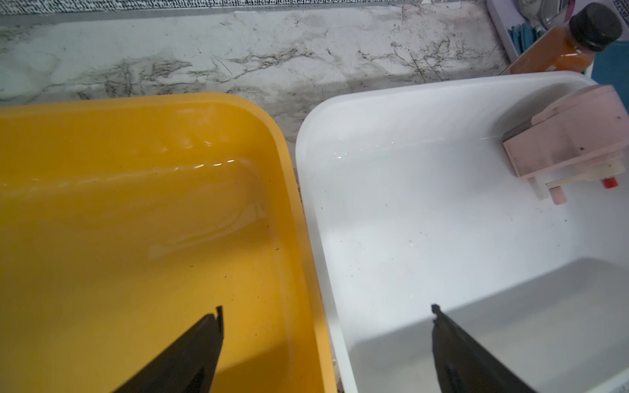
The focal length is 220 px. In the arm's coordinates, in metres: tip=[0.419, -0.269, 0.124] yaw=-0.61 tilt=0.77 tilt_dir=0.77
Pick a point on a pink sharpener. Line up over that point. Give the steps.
Pink sharpener: pixel (577, 133)
Going straight down, the gripper lands at: (308, 307)
Gap right in the picture ~ 0.253 m
Gap up in the picture ~ 0.137 m
Picture right, in the arm's axes = (cos(yaw), sin(yaw)) = (cos(-0.61), sin(-0.61)) = (0.820, -0.573)
Picture up, in the arm's axes = (-sin(yaw), cos(yaw)) = (0.573, 0.820)
Move = gap right * picture right + gap up * picture up = 0.253 * (0.820, -0.573) + 0.137 * (0.573, 0.820) = (0.286, -0.033) m
Target = tip + move = (0.419, -0.269) + (0.286, -0.033) = (0.705, -0.302) m
Length of the move = sqrt(0.286**2 + (-0.033)**2) = 0.288 m
Lined up already (within 0.02 m)? 0.288 >= 0.02, so no
